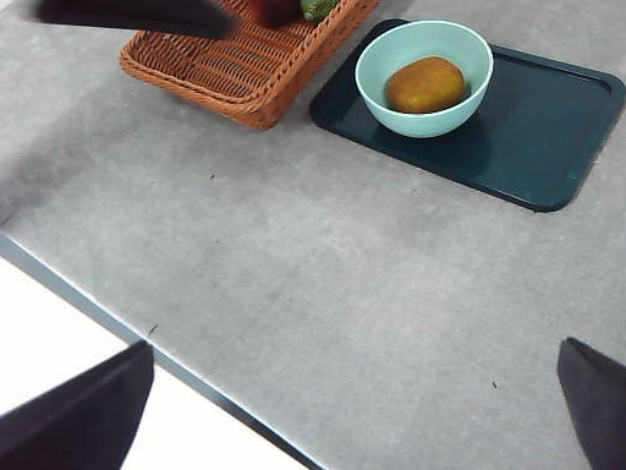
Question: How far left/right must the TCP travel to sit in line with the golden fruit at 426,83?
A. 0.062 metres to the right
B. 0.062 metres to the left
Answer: A. 0.062 metres to the right

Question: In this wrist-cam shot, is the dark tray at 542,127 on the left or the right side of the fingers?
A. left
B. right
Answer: B. right

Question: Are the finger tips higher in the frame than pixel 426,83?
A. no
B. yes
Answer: A. no

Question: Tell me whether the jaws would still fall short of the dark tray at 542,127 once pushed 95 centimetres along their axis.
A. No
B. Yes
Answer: A. No

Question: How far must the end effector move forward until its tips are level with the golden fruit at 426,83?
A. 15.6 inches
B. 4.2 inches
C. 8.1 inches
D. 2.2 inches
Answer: A. 15.6 inches

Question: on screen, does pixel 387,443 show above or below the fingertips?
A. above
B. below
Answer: B. below

